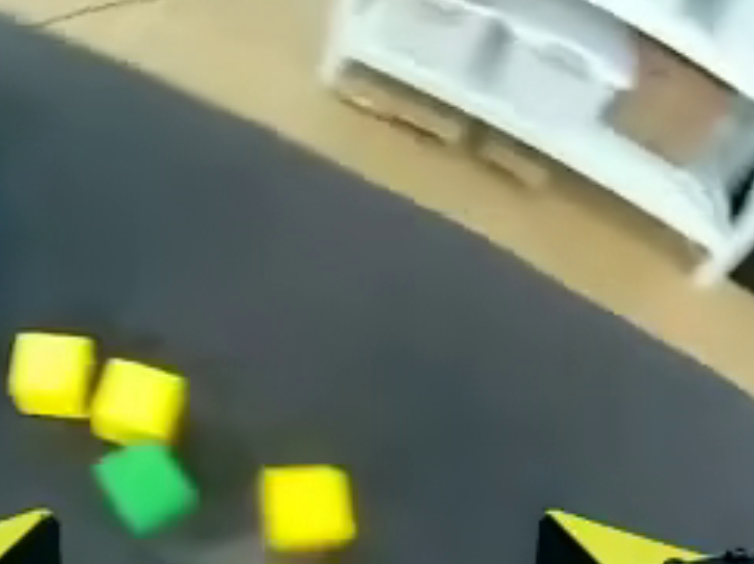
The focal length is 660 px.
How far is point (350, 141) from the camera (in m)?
1.49
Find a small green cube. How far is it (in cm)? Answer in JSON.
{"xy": [147, 484], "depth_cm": 26.3}
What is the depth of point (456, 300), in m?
0.38
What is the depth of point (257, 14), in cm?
171.2
